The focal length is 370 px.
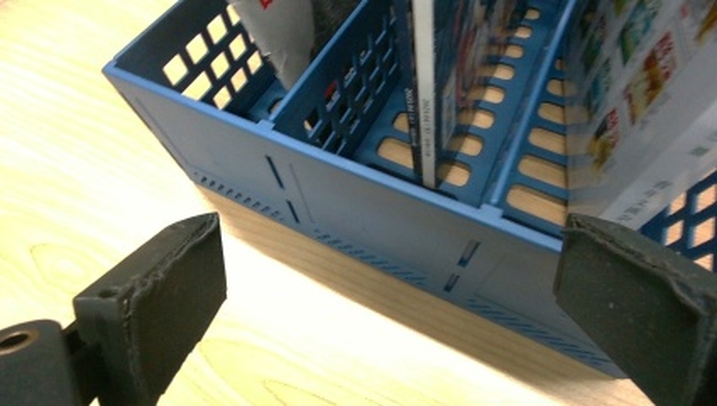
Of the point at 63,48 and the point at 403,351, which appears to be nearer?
the point at 403,351

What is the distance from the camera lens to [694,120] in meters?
0.105

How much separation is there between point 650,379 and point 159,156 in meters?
0.265

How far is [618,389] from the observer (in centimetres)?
16.3

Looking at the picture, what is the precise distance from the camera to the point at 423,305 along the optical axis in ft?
0.612

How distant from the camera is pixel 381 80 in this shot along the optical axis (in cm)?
22.6

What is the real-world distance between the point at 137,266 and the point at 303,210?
110 mm

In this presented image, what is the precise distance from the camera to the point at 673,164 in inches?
4.71

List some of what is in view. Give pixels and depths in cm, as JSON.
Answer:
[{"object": "blue slotted file rack", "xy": [364, 222], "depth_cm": 15.2}]

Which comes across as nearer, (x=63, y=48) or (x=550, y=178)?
(x=550, y=178)

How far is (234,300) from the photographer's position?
0.640ft

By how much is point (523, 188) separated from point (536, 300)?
0.094 metres

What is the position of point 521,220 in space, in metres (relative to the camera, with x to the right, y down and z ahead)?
(0.090, 0.010, 0.199)

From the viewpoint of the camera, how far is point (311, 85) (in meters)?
0.149

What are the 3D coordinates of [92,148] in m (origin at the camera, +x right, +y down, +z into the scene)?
(-0.183, -0.038, 0.252)

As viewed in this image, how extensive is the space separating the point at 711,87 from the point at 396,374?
156 mm

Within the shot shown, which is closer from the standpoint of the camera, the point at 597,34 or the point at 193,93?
the point at 597,34

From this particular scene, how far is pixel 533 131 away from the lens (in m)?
0.232
